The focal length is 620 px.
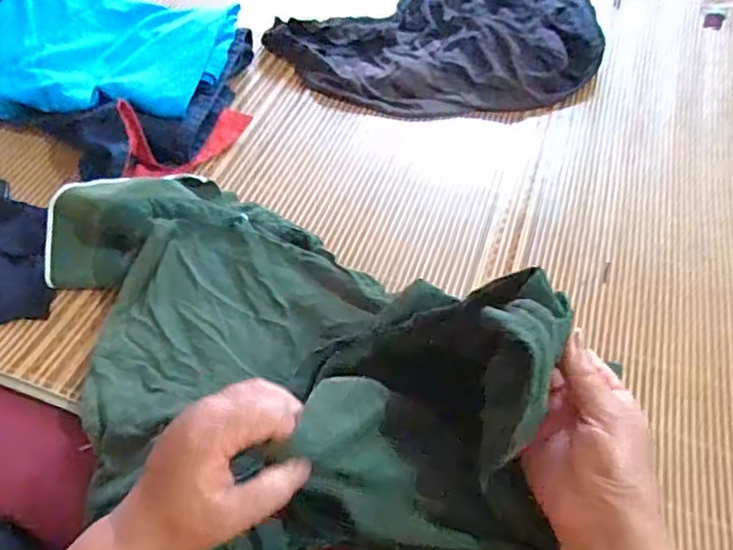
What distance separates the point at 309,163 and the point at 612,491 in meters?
0.469

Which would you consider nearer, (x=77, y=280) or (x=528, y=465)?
(x=528, y=465)

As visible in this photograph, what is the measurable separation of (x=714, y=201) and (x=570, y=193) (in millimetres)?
179

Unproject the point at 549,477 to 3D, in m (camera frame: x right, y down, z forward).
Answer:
(0.113, 0.126, 0.385)

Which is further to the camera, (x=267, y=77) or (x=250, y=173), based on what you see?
(x=267, y=77)

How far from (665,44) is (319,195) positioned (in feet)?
1.972

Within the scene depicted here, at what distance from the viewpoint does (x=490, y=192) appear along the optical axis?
69.6cm

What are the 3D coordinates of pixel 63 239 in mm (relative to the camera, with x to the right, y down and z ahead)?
(-263, -30, 530)

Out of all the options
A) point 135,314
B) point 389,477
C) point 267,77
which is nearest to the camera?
point 389,477

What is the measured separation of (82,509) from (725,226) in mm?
704

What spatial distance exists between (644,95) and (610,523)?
67.8 centimetres

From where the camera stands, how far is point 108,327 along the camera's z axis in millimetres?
499

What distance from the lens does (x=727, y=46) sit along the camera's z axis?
37.86 inches

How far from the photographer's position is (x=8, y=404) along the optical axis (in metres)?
0.462

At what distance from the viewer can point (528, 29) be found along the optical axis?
2.753 ft

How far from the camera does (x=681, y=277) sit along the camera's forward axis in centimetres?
65.6

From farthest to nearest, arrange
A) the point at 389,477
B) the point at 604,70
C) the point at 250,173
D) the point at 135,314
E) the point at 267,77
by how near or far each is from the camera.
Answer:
the point at 604,70
the point at 267,77
the point at 250,173
the point at 135,314
the point at 389,477

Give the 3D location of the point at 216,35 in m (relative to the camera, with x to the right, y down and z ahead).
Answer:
(-0.171, -0.269, 0.725)

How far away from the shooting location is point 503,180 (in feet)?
2.324

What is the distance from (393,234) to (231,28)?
0.317m

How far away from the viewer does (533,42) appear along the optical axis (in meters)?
0.833

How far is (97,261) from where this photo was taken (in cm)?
53.6

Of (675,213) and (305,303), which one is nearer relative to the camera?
(305,303)
